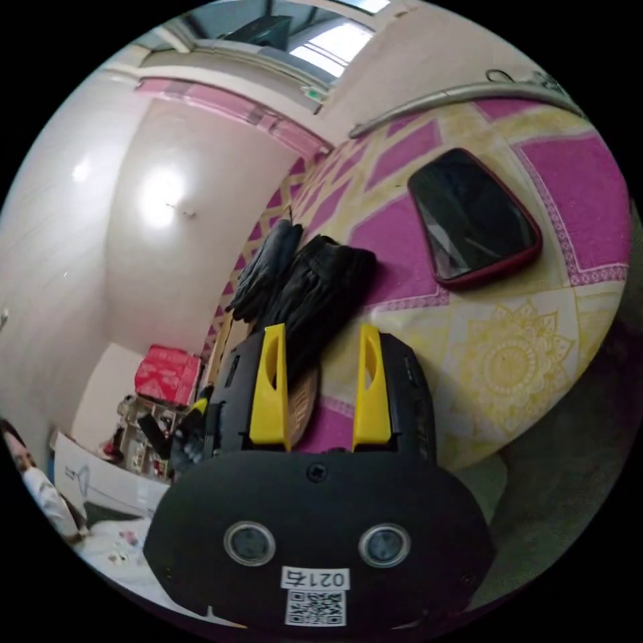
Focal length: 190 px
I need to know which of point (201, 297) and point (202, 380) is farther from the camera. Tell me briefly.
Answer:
Point (202, 380) is the farther one.
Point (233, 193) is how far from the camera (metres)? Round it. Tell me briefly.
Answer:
It's 1.5 m away.
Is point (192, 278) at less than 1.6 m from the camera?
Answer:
nope
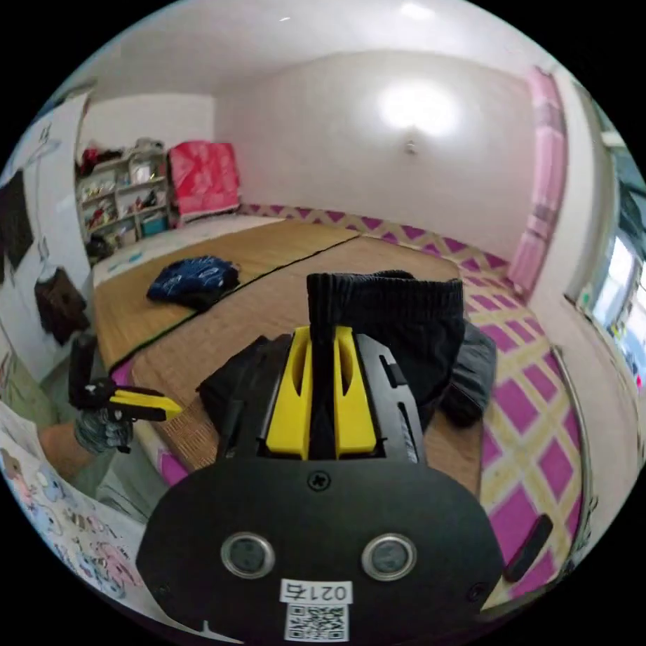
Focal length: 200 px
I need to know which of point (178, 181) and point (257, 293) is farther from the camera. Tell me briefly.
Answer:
Point (178, 181) is the farther one.
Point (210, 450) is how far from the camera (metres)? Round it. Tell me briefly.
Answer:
It's 0.3 m away.
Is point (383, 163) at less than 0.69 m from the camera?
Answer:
nope
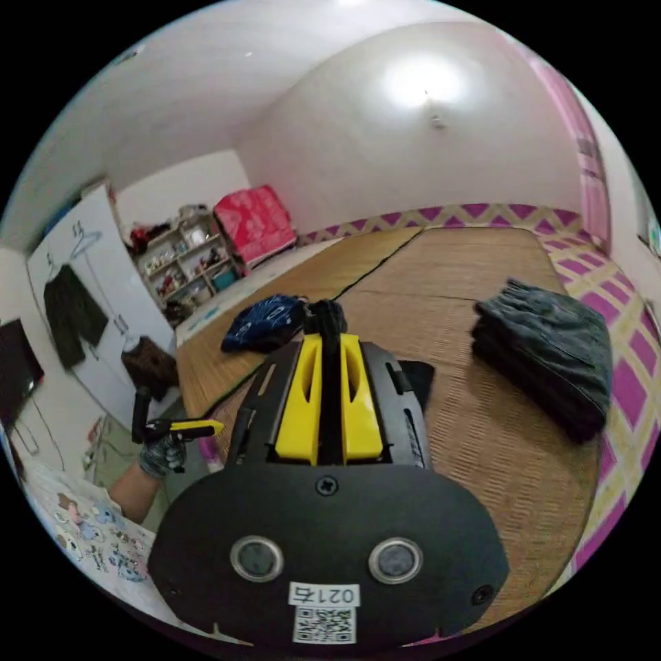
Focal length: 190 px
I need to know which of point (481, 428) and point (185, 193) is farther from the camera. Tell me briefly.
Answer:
Point (185, 193) is the farther one.
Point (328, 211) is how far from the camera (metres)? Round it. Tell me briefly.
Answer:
It's 2.1 m away.
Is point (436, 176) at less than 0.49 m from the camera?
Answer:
nope
